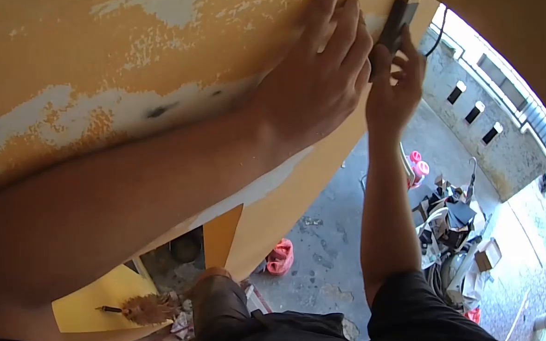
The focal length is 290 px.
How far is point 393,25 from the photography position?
28.0 cm

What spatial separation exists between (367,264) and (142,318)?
3.101ft

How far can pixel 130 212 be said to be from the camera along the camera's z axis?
0.501 ft

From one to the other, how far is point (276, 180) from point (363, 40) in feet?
1.004

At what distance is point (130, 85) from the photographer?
14.8cm

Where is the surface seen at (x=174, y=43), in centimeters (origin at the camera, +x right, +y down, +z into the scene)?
(-5.5, -7.3, 14.4)

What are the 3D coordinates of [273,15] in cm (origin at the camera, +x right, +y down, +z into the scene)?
(0.3, -10.6, 17.6)

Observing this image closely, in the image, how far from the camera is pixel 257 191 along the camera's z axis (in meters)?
0.471

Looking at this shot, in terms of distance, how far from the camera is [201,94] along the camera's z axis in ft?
0.644

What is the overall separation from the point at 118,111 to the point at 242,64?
0.309 feet

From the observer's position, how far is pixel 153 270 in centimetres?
245.3

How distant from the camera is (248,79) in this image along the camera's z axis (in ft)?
0.711

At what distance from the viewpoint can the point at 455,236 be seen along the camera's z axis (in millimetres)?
2332

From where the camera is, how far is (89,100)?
0.133m

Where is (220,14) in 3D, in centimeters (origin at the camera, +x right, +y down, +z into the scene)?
(-2.9, -9.2, 14.8)
